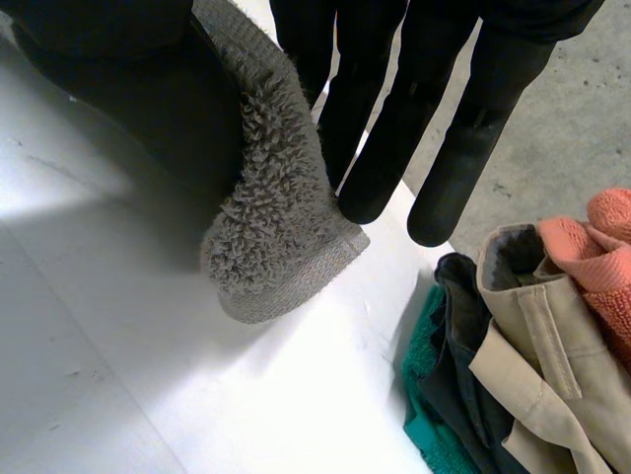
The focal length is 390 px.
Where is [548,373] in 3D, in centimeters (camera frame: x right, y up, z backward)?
(11.5, -6.8, -18.6)

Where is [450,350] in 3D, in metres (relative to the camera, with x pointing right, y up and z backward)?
(0.082, -0.069, -0.229)

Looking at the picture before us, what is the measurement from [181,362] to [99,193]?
0.081 metres

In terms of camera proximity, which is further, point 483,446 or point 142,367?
point 483,446

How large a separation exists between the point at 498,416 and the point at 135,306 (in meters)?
0.183

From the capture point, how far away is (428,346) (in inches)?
10.33

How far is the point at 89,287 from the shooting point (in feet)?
0.462

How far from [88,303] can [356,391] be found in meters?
0.150

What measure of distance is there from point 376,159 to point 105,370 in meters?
0.115

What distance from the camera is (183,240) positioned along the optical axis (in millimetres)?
188

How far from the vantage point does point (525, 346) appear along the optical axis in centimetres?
19.6

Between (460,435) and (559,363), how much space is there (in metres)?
0.069

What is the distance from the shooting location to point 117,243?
160 millimetres

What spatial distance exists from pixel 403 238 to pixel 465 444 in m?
0.252

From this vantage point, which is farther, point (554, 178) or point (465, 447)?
point (554, 178)

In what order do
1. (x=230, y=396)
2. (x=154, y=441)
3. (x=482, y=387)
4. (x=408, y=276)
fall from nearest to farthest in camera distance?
(x=154, y=441) → (x=230, y=396) → (x=482, y=387) → (x=408, y=276)

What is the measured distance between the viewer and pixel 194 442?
13.9 centimetres

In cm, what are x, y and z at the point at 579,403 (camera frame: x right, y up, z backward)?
(12.5, -7.9, -18.0)

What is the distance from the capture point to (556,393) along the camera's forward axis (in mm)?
181

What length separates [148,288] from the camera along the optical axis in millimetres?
159

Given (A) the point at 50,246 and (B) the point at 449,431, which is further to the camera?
(B) the point at 449,431

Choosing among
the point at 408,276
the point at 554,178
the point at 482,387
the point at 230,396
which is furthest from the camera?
the point at 554,178

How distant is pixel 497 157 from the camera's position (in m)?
0.555
